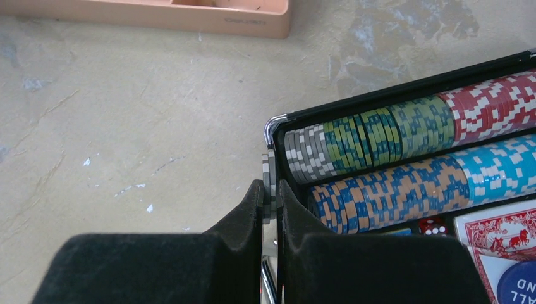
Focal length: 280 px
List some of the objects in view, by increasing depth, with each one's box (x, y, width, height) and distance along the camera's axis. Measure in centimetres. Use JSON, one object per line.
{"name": "green poker chip", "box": [360, 112, 21, 55], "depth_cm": 18.0}
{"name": "green poker chip", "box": [376, 108, 20, 54], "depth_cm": 18.1}
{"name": "green poker chip", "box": [353, 115, 21, 53], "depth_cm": 18.2}
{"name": "green poker chip", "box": [343, 116, 24, 54], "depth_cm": 18.2}
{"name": "green poker chip", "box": [337, 118, 21, 52], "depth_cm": 18.3}
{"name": "green poker chip", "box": [332, 120, 19, 52], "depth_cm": 18.3}

